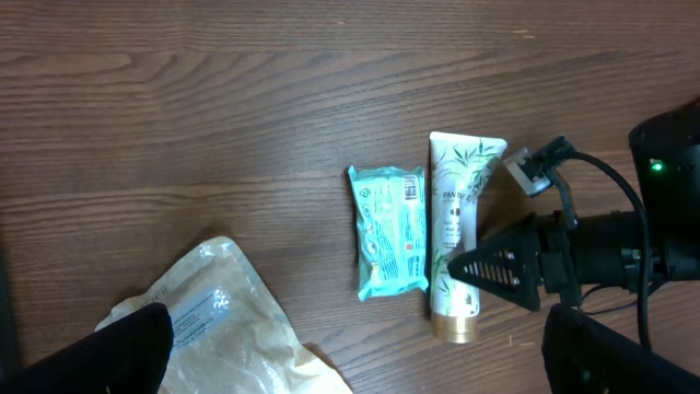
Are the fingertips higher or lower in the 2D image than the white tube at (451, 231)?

Lower

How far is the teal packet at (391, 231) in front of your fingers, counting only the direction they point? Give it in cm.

23.0

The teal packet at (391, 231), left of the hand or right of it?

right

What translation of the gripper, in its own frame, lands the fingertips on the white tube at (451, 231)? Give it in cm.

right: 9.6 / down: 10.9 / forward: 22.6

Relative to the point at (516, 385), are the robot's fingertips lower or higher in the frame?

Higher

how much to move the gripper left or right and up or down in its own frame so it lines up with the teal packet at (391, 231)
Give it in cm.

right: 3.8 / down: 11.2

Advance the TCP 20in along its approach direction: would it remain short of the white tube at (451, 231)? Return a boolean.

False

